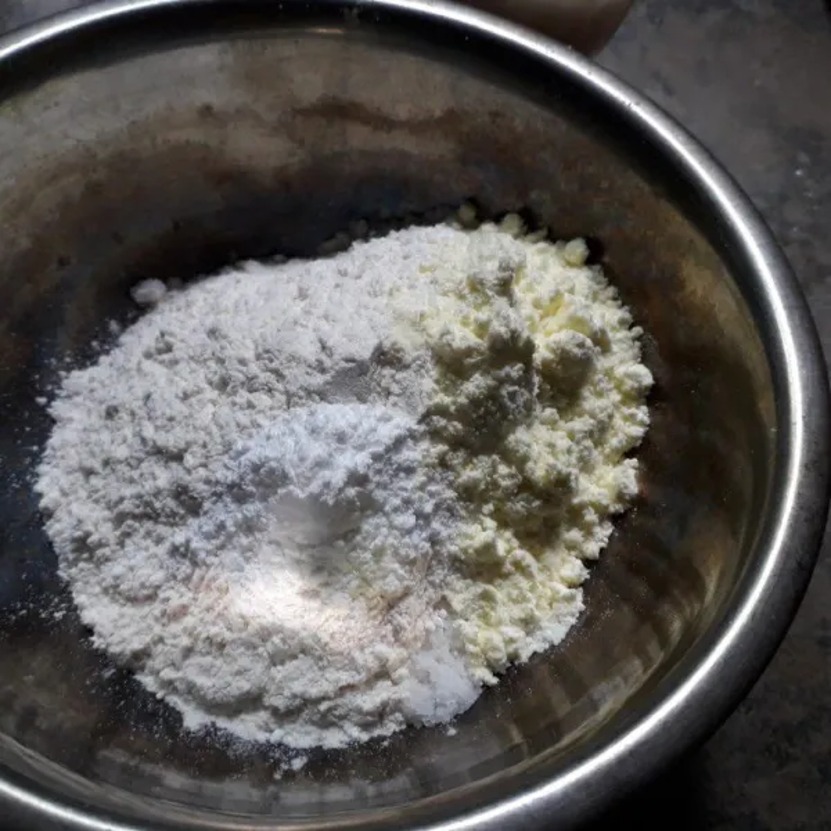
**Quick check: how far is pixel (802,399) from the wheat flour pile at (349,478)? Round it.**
Roughly 4 in.

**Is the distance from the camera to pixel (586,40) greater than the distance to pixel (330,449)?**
Yes.

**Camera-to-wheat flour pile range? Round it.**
Roughly 14 in.

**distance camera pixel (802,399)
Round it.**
14 in.

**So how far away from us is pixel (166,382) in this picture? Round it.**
Estimated at 15 in.

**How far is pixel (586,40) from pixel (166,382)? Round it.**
My estimate is 6 in.

